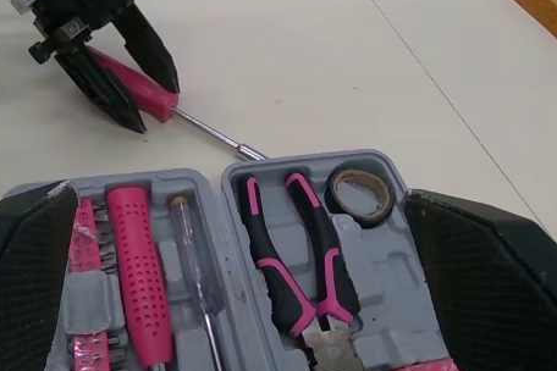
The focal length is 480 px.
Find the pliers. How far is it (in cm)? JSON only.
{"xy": [335, 364], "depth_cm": 23.8}
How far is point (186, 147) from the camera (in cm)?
32.7
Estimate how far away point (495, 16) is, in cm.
49.7
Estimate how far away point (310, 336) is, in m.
0.244
